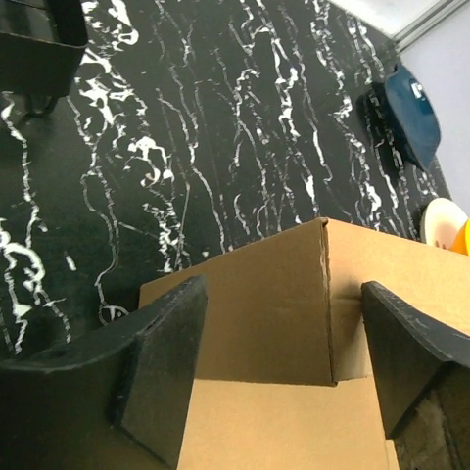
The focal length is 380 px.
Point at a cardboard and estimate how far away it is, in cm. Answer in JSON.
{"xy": [283, 323], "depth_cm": 14.9}
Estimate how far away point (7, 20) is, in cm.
27.1
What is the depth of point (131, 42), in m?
0.34
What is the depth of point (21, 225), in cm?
23.7
